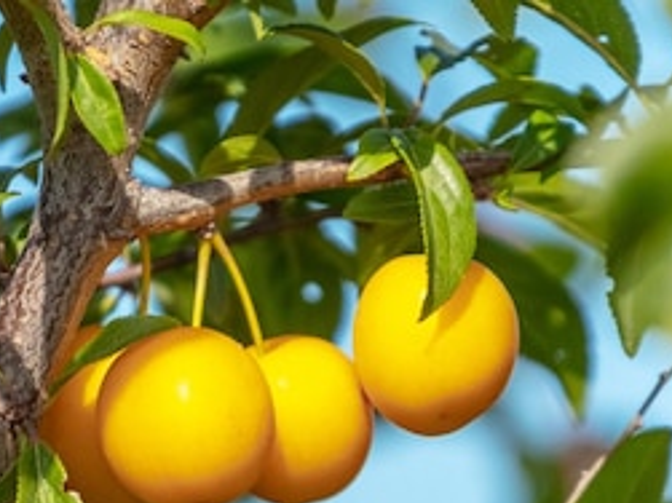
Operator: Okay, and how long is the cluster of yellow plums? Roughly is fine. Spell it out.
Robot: Eight centimetres
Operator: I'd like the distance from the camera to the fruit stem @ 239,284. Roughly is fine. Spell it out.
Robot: Fifty-two centimetres
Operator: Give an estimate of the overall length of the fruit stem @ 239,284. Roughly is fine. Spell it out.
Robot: Two centimetres
